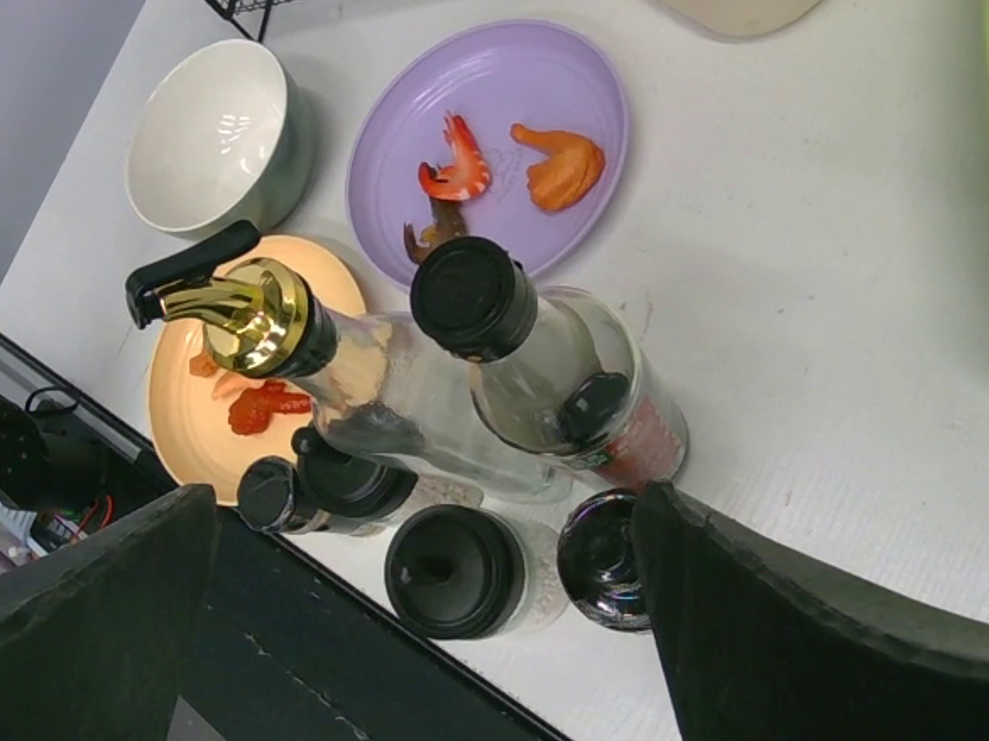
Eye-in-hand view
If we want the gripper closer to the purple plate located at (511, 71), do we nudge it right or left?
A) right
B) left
A) right
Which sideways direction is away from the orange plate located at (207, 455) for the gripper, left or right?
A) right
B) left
A) right
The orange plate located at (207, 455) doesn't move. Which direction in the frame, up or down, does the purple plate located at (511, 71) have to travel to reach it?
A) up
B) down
B) down
